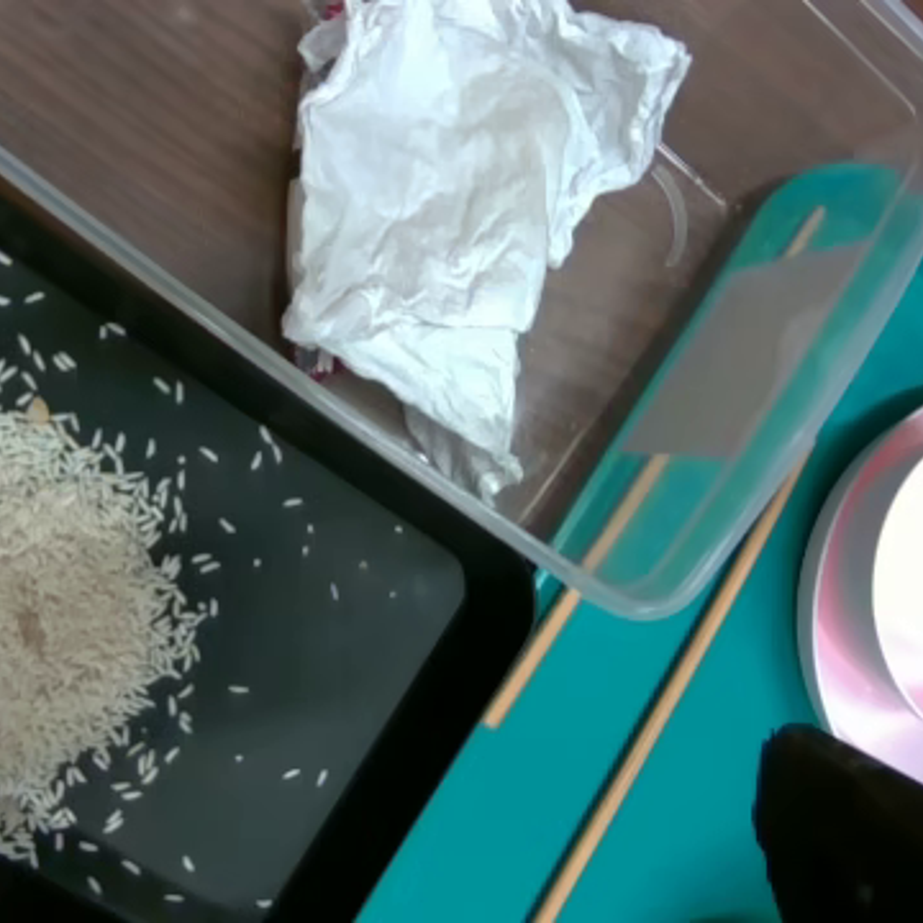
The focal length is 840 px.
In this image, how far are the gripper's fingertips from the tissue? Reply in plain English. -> Estimated at 21.7 cm.
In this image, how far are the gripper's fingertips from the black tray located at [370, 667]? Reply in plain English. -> Estimated at 20.2 cm.
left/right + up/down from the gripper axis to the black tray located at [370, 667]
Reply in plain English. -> Go 0.1 cm right and 12.2 cm down.
